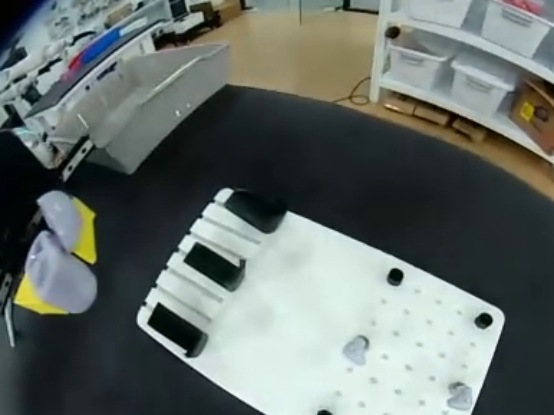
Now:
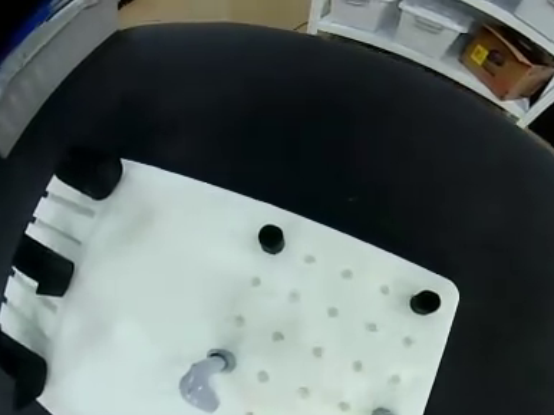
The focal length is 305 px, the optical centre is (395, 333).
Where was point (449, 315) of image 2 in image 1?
[498, 330]
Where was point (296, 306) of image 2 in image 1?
[407, 317]
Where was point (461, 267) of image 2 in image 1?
[506, 302]
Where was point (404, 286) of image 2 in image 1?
[471, 310]
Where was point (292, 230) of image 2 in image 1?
[408, 273]
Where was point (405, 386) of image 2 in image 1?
[469, 371]
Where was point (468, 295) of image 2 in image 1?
[510, 319]
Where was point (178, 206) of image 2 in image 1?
[329, 248]
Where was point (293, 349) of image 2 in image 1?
[404, 342]
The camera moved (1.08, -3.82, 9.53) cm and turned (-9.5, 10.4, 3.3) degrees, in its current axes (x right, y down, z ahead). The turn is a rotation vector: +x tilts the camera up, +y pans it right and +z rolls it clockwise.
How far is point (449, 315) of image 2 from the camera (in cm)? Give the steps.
Same point in image 1: (498, 330)
Lens distortion: small
Corrected for the turn = (498, 330) rotated by (9.5, -10.4, -3.3) degrees = (439, 276)
Shift in y = 276 - 315 = -39 px
Pixels from centre = 276 - 333 = -57 px
Depth = (focal length * move down - pixels from centre * move ahead) / shift = (305 * (-3.82) - (-57) * 9.53) / (-39) = (-1165.1 - (-543.21)) / (-39) = -621.89 / (-39) = 15.9 cm
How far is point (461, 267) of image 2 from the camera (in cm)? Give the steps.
Same point in image 1: (506, 302)
Lens distortion: too large to triangulate
Estimated depth: about 16.9 cm
